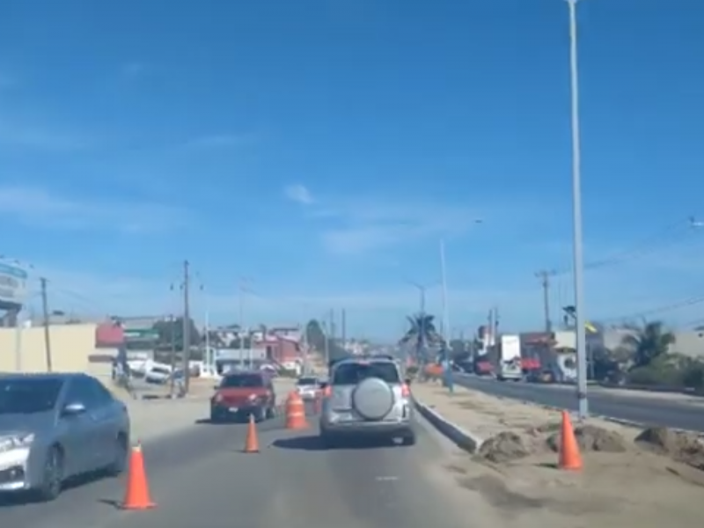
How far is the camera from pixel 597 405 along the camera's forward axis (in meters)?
48.8

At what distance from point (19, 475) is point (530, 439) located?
10116mm

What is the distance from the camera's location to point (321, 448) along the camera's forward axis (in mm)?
26484

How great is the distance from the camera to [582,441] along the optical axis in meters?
21.9

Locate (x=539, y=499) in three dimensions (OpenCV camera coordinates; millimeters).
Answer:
(2286, 2864, 15492)

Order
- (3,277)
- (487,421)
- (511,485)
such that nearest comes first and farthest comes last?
(511,485), (487,421), (3,277)

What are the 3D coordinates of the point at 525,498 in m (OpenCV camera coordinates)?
(2.14, 2.89, 15.71)

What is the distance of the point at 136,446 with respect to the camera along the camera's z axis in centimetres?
1573

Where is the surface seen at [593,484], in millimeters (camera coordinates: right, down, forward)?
(3187, 2908, 16797)

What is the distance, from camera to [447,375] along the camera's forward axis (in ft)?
244

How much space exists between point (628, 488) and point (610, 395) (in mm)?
49236

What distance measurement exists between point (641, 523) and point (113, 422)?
942 cm

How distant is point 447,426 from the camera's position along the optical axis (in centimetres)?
3266

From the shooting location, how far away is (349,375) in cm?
2562

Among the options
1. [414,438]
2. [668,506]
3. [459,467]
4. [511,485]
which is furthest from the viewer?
[414,438]

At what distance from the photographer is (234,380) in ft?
139

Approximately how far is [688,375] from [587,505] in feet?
211

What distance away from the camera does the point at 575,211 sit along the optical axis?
27203mm

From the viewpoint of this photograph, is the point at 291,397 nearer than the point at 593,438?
No

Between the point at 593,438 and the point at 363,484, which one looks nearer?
the point at 363,484

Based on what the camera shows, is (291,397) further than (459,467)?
Yes

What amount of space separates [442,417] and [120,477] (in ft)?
61.9

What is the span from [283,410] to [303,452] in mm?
22970
